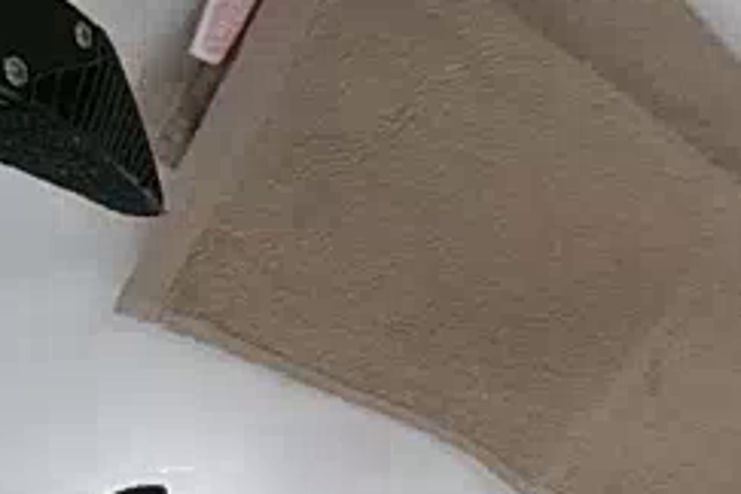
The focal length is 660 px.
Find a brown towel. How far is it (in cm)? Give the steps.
Location: (458, 239)
Opposite edges: (485, 460), (650, 113)
Size in the image = sqrt((650 - 485)**2 + (460 - 113)**2) = 384 px
True size ~ 16.6 cm
Distance = focal length * true size / size in the image = 660 * 16.6 / 384 = 28.5 cm
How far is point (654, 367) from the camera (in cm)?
30.8
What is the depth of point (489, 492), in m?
0.341
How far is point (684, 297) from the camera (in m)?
0.296
